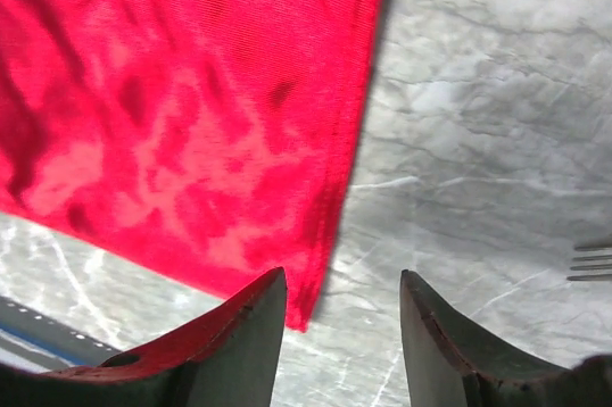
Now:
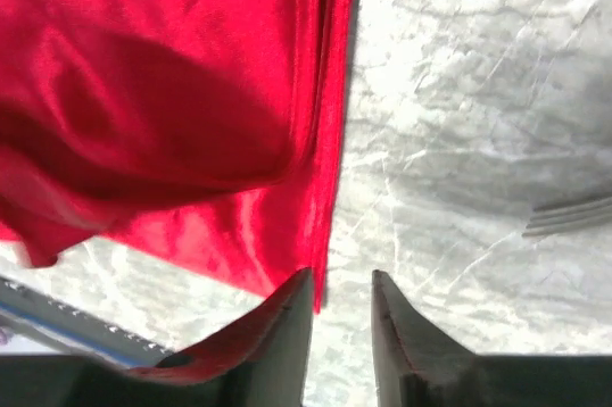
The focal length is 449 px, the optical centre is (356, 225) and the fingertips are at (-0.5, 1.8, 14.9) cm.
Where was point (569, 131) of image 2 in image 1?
out of view
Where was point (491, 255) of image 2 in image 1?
[519, 290]
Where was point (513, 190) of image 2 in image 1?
[555, 226]
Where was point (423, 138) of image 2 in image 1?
[463, 164]
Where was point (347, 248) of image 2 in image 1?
[357, 273]
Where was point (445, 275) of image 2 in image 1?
[464, 307]
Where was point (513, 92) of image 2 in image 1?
[574, 122]
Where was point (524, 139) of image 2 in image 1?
[578, 173]
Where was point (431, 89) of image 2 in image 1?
[480, 111]
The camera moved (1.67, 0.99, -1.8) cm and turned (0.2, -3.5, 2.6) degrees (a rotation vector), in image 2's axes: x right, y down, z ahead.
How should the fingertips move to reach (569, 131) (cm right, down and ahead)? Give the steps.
Same point in image 1: out of view, so can't triangulate
Depth ~ 13.3 cm
Right of the camera = (x - centre x) * depth / focal length = (569 - 356) * 13.3 / 449 = 6.3 cm
Down from the camera = (y - centre y) * depth / focal length = (131 - 225) * 13.3 / 449 = -2.8 cm
Offset = (right, down, depth) - fingertips = (6.3, -2.8, 13.3) - (-0.5, 1.8, 14.9) = (6.8, -4.6, -1.6) cm
Between the fingers? no
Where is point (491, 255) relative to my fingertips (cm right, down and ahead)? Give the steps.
Same point in image 1: (519, 290)
Lens distortion: small
With the camera's turn undone = (519, 290) rotated by (-0.2, 3.5, -2.6) degrees = (554, 285)
Disparity in x = 554 - 491 = 63 px
Pixels from centre = 554 - 356 = 198 px
Depth = (focal length * move right - pixels from centre * move ahead) / disparity = (449 * 1.67 - 198 * (-1.8)) / 63 = (749.83 - (-356.4)) / 63 = 1106.23 / 63 = 17.6 cm
Right of the camera = (x - centre x) * depth / focal length = (491 - 356) * 17.6 / 449 = 5.3 cm
Down from the camera = (y - centre y) * depth / focal length = (255 - 225) * 17.6 / 449 = 1.2 cm
Offset = (right, down, depth) - fingertips = (5.3, 1.2, 17.6) - (-0.5, 1.8, 14.9) = (5.8, -0.6, 2.7) cm
Between the fingers? no
